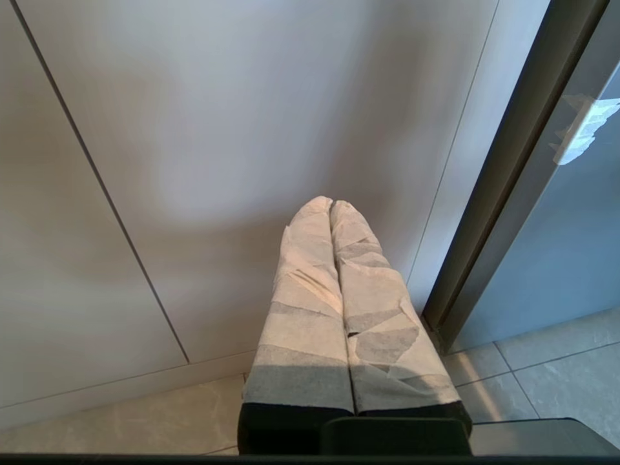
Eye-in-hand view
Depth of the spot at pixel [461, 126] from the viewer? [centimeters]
57.1 centimeters

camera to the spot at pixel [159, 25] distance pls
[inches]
14.2 inches

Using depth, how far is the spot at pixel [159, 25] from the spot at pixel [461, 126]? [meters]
0.391 meters

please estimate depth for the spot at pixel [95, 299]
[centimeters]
60.8 centimeters

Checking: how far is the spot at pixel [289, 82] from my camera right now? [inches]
17.4 inches

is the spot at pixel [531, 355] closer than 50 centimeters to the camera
no

